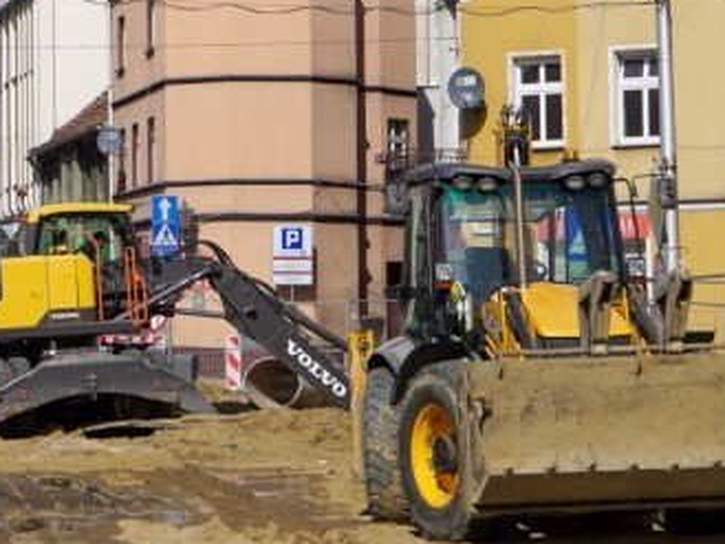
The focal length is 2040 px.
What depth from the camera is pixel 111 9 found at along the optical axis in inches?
1887

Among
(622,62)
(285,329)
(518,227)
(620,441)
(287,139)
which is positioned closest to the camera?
(620,441)

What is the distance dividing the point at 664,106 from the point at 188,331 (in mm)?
18681

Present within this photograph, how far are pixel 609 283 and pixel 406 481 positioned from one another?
79.4 inches

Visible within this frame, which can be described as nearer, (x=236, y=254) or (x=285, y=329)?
(x=285, y=329)

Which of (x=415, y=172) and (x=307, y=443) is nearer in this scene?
(x=415, y=172)

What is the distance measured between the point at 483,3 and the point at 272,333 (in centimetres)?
976

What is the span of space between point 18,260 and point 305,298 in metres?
16.5

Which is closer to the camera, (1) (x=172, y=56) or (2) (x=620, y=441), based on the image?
(2) (x=620, y=441)

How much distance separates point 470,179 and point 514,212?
16.2 inches

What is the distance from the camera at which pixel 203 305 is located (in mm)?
37639

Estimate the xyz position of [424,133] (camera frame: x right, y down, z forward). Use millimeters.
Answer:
(1311, -2965, 43794)

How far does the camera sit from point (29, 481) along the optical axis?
19.7 metres

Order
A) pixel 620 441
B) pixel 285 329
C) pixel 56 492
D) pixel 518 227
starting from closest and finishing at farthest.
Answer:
pixel 620 441, pixel 518 227, pixel 56 492, pixel 285 329

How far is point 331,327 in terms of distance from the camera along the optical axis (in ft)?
130

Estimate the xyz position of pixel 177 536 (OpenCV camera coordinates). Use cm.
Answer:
(-140, 200, 1535)

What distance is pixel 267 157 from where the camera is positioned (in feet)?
136

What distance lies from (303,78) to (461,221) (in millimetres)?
26638

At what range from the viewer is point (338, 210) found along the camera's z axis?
4176cm

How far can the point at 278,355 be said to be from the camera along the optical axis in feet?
76.0

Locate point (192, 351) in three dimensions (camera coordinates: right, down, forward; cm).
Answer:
(-336, 157, 4030)

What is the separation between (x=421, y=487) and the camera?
552 inches

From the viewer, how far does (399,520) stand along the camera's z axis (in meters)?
15.0
